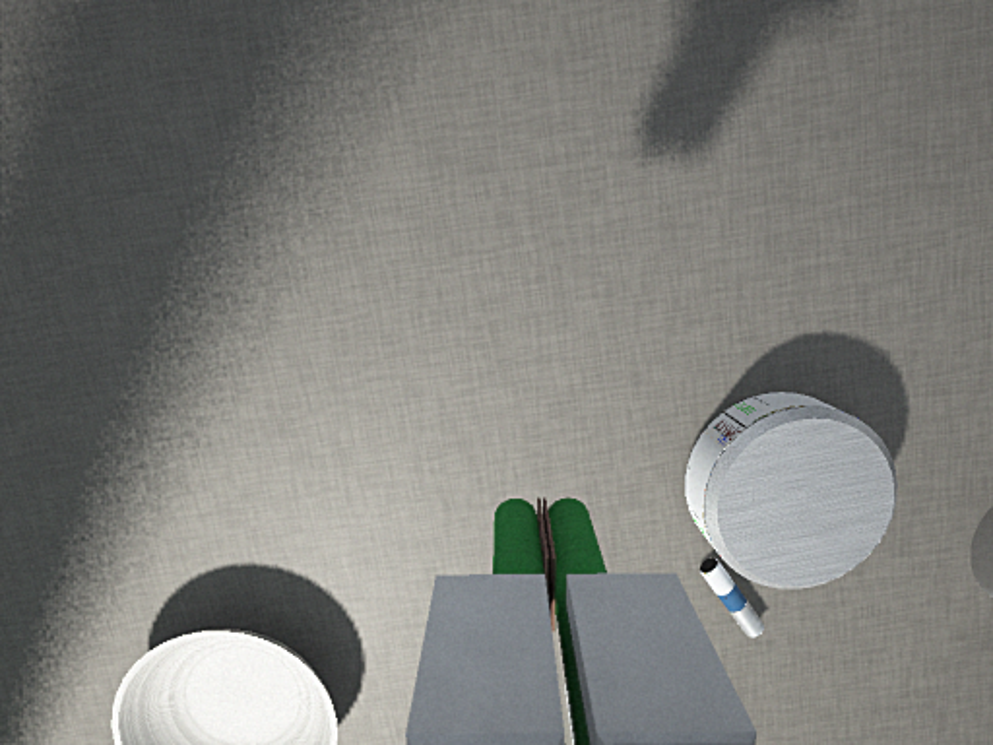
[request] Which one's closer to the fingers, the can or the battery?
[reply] Pretty sure it's the can.
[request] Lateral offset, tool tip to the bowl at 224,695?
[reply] Looks like 15.2 cm left.
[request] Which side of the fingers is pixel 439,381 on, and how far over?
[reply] Roughly 4.0 cm left.
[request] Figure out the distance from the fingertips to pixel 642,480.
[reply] 14.1 cm from the fingertips.
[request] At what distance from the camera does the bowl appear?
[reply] It's about 31.5 cm away.
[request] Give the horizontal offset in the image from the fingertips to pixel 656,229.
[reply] From here, 5.8 cm right.
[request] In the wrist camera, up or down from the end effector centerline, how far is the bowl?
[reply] 14.9 cm down relative to the gripper axis.
